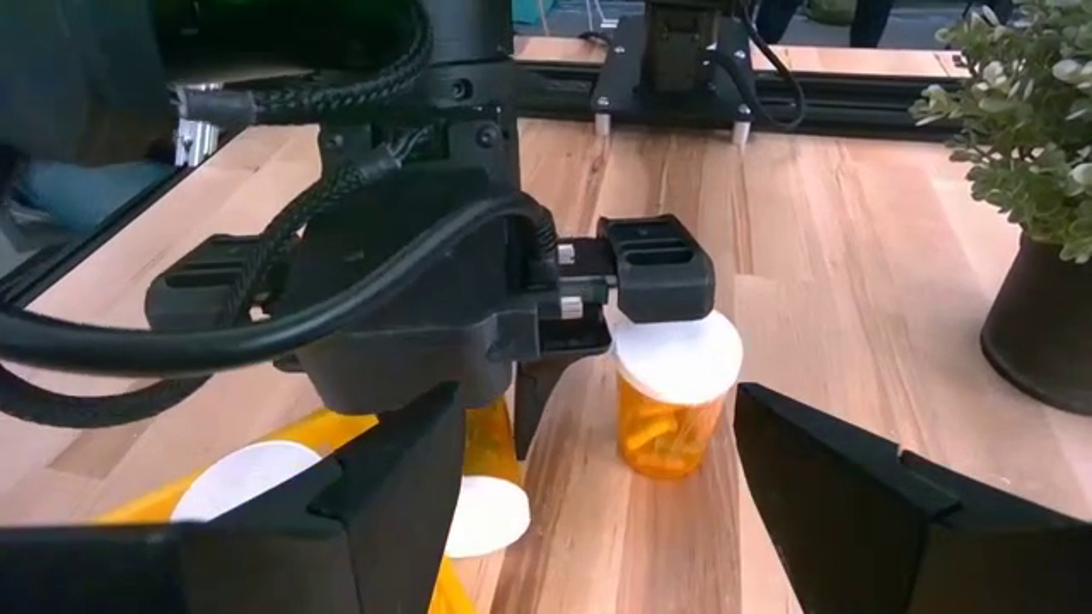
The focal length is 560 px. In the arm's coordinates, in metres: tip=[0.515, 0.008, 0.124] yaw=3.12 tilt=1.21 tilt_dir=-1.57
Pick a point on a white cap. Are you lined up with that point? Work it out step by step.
White cap: at (679, 357)
Going straight down, the gripper lands: below the picture
Gap right in the picture ≈ 0.029 m
Gap up in the picture ≈ 0.065 m
Picture right, in the arm's axes = (cos(yaw), sin(yaw)) = (cos(3.12), sin(3.12)) = (-1.000, 0.022)
Picture up, in the arm's axes = (-sin(yaw), cos(yaw)) = (-0.022, -1.000)
Move = gap right * picture right + gap up * picture up = 0.029 * (-1.000, 0.022) + 0.065 * (-0.022, -1.000) = (-0.030, -0.064) m
New position = tip + move = (0.515, 0.008) + (-0.030, -0.064) = (0.485, -0.056) m
Distance to move = sqrt((-0.030)^2 + (-0.064)^2) = 0.071 m
Lined up (within 0.02 m)? 0.071 >= 0.02, so no
